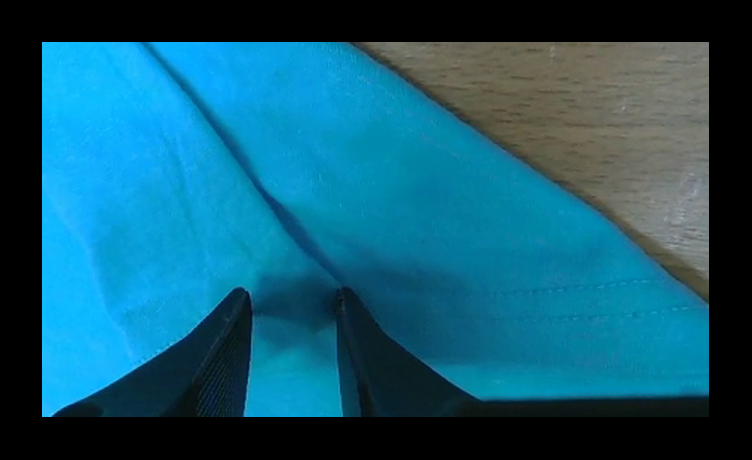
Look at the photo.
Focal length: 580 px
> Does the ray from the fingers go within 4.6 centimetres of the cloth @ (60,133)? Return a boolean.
false
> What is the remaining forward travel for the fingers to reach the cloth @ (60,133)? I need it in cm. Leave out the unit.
3.8
